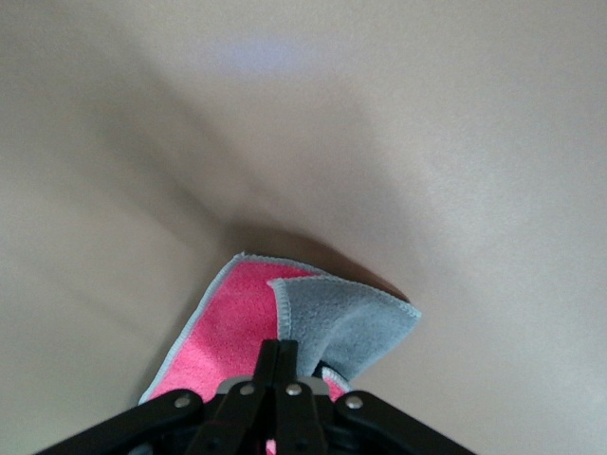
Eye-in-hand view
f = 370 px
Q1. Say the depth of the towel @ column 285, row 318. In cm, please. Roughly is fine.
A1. 17 cm or so.

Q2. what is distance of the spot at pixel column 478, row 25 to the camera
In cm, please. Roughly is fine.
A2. The spot at pixel column 478, row 25 sits about 16 cm away.

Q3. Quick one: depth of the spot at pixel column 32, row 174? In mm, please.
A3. It's about 176 mm away.

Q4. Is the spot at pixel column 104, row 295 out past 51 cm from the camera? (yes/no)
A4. No.

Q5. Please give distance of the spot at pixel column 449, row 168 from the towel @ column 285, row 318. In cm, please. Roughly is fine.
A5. That's roughly 11 cm.

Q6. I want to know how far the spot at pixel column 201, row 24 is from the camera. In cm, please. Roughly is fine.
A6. Looks like 15 cm.

